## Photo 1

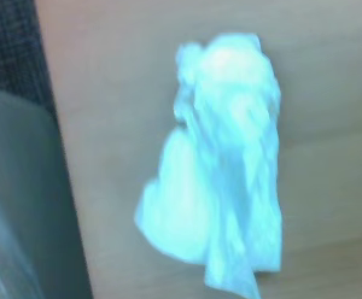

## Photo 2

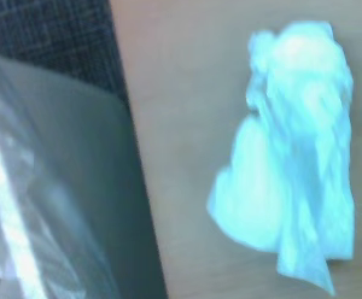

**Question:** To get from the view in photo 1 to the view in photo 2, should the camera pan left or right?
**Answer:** left

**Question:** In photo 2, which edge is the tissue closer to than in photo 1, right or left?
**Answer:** right

